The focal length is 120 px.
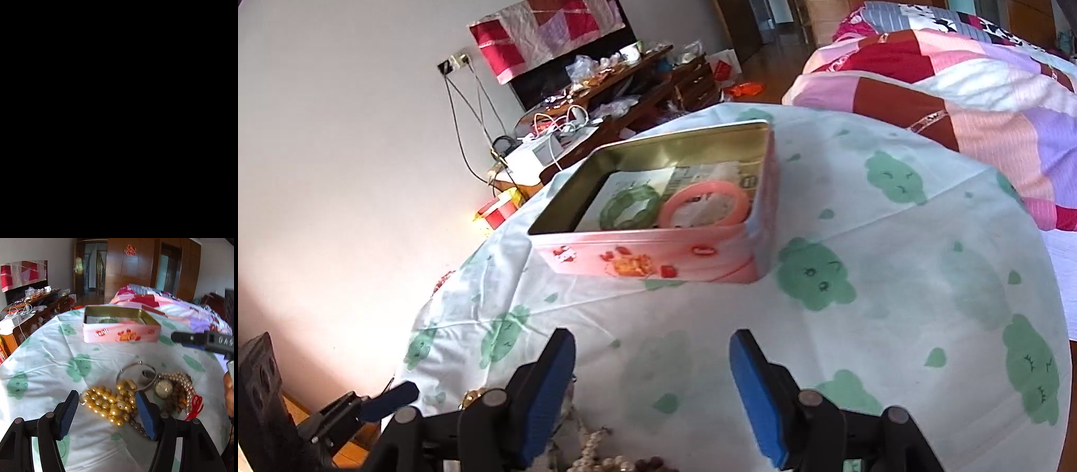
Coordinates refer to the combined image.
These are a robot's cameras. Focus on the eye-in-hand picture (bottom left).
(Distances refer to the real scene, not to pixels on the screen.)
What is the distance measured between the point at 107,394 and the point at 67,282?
303.3 centimetres

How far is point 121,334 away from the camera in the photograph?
270mm

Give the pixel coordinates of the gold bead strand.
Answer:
(111,402)

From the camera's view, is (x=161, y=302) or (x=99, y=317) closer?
(x=99, y=317)

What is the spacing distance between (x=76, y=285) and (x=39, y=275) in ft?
5.890

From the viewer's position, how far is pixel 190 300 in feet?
8.684

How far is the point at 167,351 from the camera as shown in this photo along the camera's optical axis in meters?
0.276

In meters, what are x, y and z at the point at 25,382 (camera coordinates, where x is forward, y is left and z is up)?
(0.141, 0.150, -0.043)

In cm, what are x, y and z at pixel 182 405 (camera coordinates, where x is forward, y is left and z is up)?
(13.7, -9.8, -7.1)

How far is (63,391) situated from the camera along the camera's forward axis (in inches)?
6.03

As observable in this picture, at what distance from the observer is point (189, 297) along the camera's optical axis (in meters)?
2.605

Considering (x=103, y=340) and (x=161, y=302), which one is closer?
(x=103, y=340)

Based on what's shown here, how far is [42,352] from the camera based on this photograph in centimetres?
20.8

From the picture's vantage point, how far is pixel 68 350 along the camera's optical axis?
0.757ft

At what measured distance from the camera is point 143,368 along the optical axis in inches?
8.60

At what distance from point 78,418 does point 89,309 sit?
0.329 meters

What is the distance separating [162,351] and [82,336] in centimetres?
20.9

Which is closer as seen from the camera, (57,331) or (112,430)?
(112,430)
